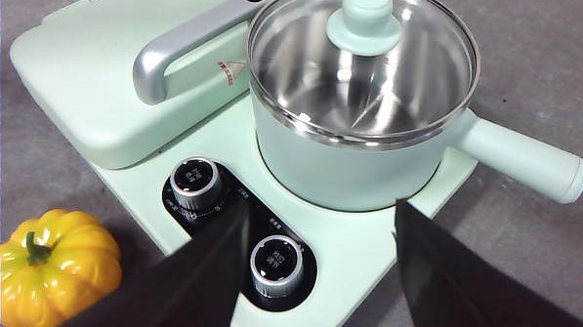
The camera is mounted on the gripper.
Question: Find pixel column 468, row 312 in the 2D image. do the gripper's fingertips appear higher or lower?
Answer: The gripper's fingertips are higher in the 2D image.

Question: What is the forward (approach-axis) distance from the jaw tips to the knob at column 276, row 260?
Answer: 12.2 cm in the pointing direction.

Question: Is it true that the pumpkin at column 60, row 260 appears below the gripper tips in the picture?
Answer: Yes.

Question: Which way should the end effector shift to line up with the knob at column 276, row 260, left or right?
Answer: Left, no doubt.

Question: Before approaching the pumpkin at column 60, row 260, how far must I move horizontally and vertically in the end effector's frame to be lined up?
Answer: You'd move 17.4 cm to the left and 12.8 cm down.

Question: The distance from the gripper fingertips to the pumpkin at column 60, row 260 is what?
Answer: The gap is 25.5 cm.

